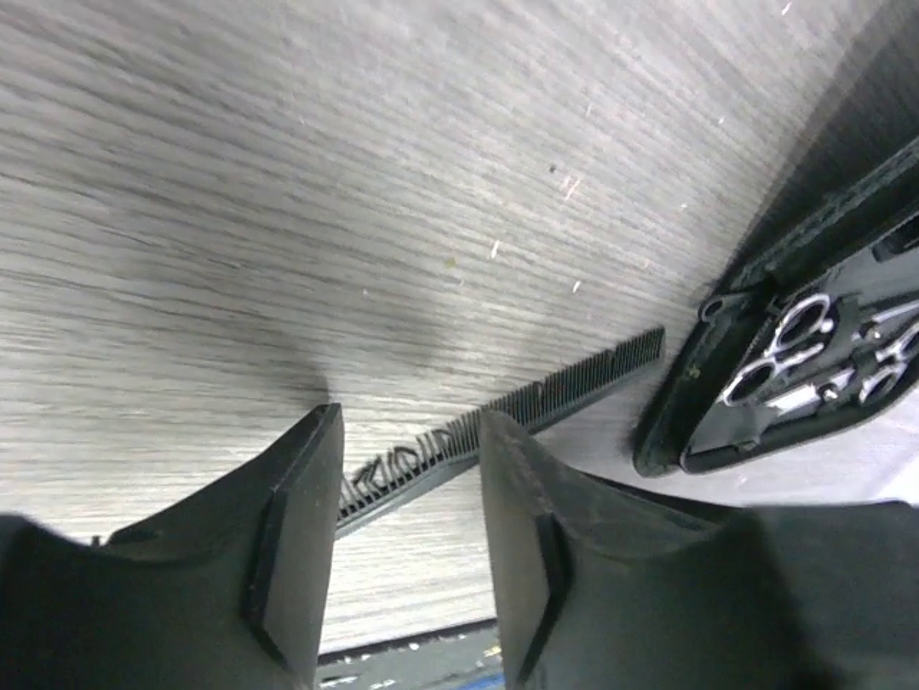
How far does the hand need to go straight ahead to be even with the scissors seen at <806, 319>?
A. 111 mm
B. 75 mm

B

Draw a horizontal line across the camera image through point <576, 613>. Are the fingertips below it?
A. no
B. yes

A

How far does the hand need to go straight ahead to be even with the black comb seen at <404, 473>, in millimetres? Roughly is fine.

9 mm

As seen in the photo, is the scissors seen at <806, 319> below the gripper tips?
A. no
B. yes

A

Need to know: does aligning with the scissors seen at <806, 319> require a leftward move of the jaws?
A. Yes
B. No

B

